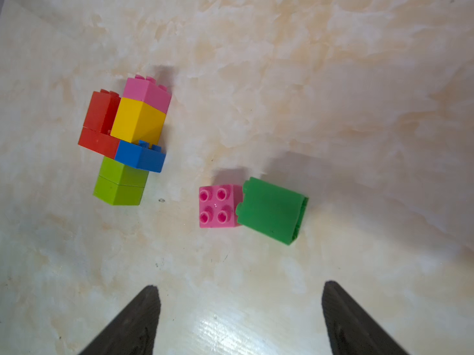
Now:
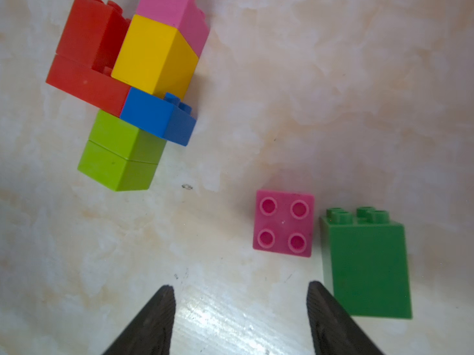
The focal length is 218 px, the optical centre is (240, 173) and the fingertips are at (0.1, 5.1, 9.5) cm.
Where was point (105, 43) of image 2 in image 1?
[107, 116]
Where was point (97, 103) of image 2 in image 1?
[103, 152]
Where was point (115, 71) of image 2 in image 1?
[112, 132]
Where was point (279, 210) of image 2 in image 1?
[210, 197]
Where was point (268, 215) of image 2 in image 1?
[204, 202]
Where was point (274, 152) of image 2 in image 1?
[212, 168]
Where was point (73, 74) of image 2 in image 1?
[91, 137]
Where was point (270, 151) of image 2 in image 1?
[209, 168]
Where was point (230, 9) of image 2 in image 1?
[182, 80]
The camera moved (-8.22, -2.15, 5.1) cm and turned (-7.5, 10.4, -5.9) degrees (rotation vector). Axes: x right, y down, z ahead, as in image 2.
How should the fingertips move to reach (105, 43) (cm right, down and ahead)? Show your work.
Same point in image 1: (107, 116)
Lens distortion: small
Without the rotation = (107, 116) rotated by (7.5, -10.4, 5.9) degrees = (46, 54)
Shift in x = 46 - 105 = -59 px
Pixels from centre = 46 - 240 = -194 px
Depth = (focal length * move right - pixels from centre * move ahead) / shift = (218 * (-8.22) - (-194) * 5.1) / (-59) = (-1791.96 - (-989.4)) / (-59) = -802.56 / (-59) = 13.6 cm
Right of the camera: about -8.5 cm
Down from the camera: about -7.5 cm
Offset = (right, down, depth) - fingertips = (-8.5, -7.5, 13.6) - (0.1, 5.1, 9.5) = (-8.6, -12.6, 4.1) cm
Between the fingers? no
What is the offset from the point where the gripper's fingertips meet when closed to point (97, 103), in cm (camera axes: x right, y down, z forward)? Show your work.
Same point in image 1: (103, 152)
Lens distortion: small
Without the rotation = (103, 152) rotated by (7.5, -10.4, 5.9) degrees = (40, 98)
Shift in x = 40 - 97 = -57 px
Pixels from centre = 40 - 240 = -200 px
Depth = (focal length * move right - pixels from centre * move ahead) / shift = (218 * (-8.22) - (-200) * 5.1) / (-57) = (-1791.96 - (-1020)) / (-57) = -771.96 / (-57) = 13.5 cm
Right of the camera: about -8.9 cm
Down from the camera: about -4.0 cm
Offset = (right, down, depth) - fingertips = (-8.9, -4.0, 13.5) - (0.1, 5.1, 9.5) = (-9.0, -9.1, 4.0) cm
Between the fingers? no
